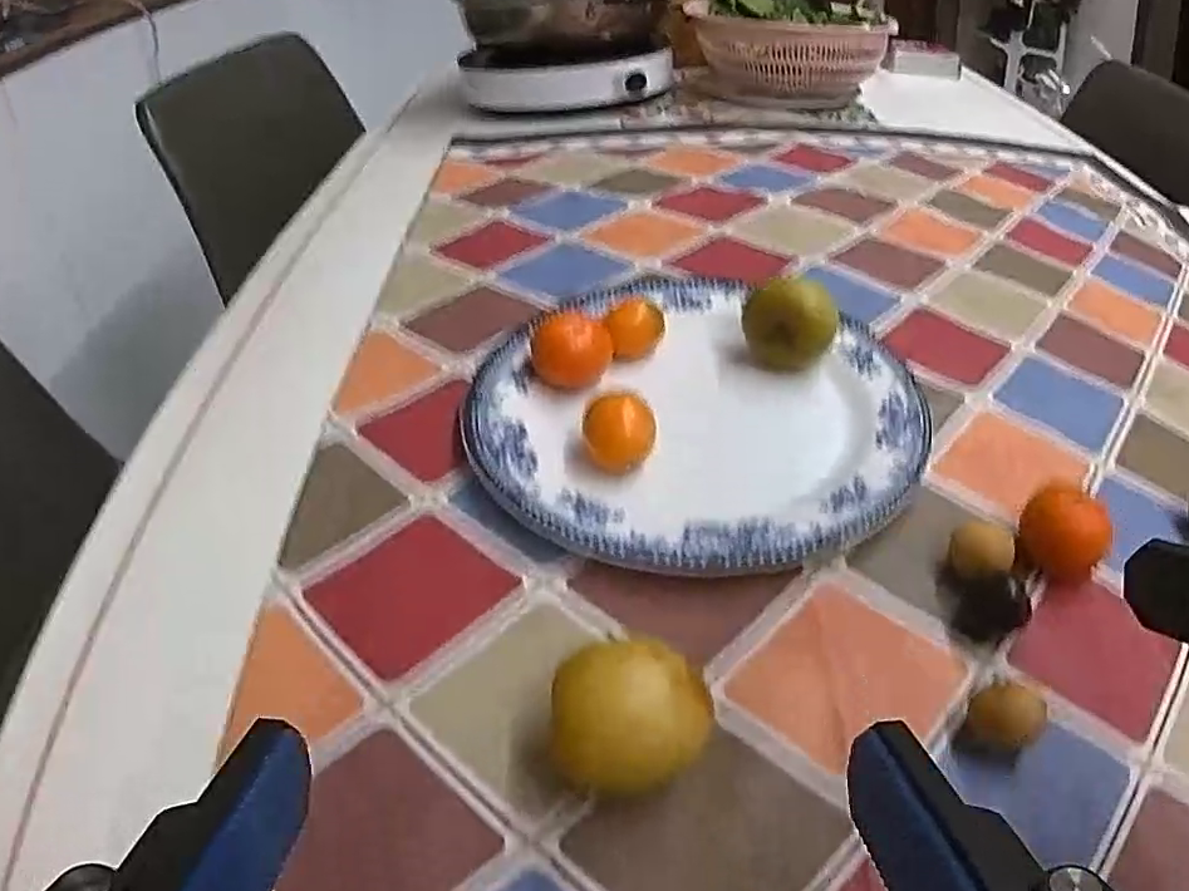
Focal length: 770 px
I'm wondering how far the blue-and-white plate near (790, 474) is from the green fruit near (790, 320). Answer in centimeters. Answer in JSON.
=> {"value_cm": 8}
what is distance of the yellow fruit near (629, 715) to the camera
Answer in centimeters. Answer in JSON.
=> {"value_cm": 21}
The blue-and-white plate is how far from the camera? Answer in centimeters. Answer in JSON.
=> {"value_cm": 32}
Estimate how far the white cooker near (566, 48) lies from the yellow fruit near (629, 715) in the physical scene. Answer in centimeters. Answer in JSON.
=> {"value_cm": 75}
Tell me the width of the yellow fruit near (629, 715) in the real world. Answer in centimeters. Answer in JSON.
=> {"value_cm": 5}
